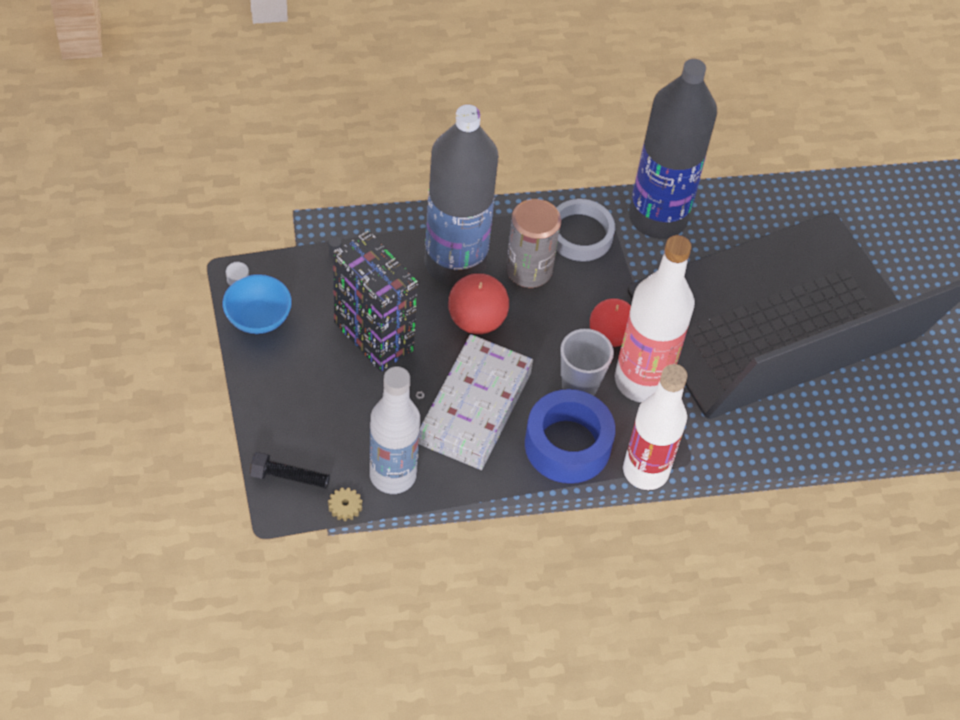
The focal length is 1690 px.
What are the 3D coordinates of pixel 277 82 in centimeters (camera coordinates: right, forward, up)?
(-41.8, 349.5, 57.2)

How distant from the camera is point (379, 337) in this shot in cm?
221.3

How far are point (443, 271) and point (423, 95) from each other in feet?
4.057

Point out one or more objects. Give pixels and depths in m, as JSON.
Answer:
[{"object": "bottle", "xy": [656, 324], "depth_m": 2.125}]

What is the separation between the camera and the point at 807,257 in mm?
2415

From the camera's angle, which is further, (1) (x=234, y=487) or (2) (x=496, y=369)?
(1) (x=234, y=487)

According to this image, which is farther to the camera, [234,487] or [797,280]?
[234,487]

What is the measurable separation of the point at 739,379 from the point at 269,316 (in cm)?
64.5

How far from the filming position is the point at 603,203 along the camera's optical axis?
8.074ft

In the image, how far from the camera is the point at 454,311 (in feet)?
7.487

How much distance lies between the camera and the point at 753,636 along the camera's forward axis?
2.884 metres

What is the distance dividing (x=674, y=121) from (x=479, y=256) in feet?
1.059

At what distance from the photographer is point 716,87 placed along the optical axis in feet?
11.693

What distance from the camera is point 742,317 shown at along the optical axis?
92.54 inches

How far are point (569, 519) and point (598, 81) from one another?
3.408 feet

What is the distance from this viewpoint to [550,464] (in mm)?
2177

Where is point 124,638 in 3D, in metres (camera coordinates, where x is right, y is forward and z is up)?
(-0.590, 2.810, -0.462)

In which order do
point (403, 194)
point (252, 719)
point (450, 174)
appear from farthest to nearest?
point (403, 194) → point (252, 719) → point (450, 174)
